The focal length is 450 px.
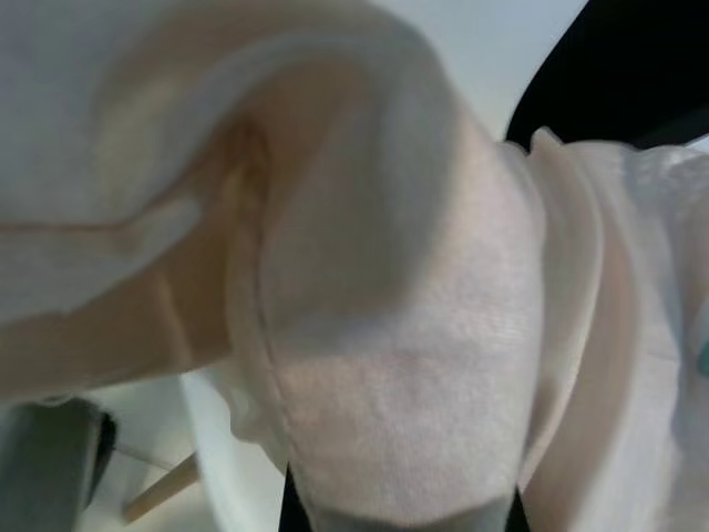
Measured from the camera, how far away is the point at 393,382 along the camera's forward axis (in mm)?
64

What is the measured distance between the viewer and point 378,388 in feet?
0.210

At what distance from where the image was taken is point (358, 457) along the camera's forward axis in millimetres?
63

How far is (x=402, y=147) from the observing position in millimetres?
71

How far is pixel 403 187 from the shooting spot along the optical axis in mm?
70

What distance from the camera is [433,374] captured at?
2.56 inches

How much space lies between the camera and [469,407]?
6.5cm

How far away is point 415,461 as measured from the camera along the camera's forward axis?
0.205 feet
